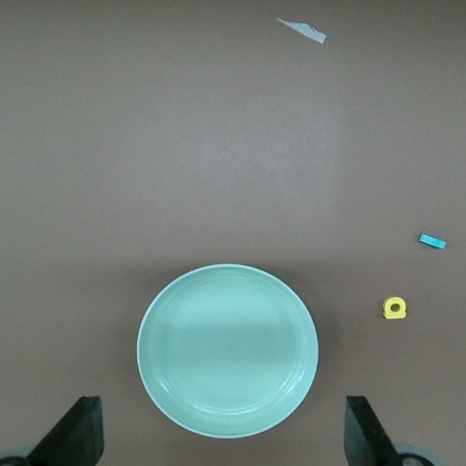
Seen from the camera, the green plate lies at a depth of 467 mm.
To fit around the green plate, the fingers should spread 196 mm.
